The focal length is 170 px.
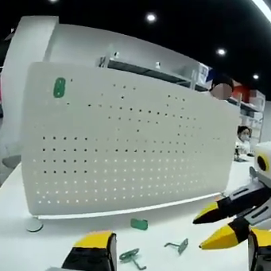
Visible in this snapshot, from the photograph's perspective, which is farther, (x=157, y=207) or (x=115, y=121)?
(x=157, y=207)

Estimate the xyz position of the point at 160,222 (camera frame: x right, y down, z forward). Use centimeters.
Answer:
(5.7, 23.0, 40.3)

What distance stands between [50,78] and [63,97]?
0.058 meters

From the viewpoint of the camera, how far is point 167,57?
314.6 centimetres

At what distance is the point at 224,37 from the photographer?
2.573 meters

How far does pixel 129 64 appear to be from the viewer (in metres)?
2.300

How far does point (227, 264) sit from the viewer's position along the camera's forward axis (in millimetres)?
223

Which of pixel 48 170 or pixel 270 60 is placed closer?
pixel 48 170

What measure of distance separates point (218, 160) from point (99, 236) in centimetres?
57.5

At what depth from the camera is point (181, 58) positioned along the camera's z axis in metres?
3.276

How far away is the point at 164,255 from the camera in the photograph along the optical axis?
0.896 feet

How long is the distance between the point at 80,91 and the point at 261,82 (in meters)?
5.360

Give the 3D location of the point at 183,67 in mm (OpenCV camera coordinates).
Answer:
(941, -1473, 3307)

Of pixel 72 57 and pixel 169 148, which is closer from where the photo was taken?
pixel 169 148

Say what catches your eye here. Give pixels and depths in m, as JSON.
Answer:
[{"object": "pegboard", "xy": [127, 140], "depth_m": 0.425}, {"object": "green hooks", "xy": [132, 257], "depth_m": 0.264}]

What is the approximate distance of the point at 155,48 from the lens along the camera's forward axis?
302.6 centimetres

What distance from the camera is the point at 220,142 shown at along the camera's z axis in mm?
552

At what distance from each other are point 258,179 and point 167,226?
0.872 ft
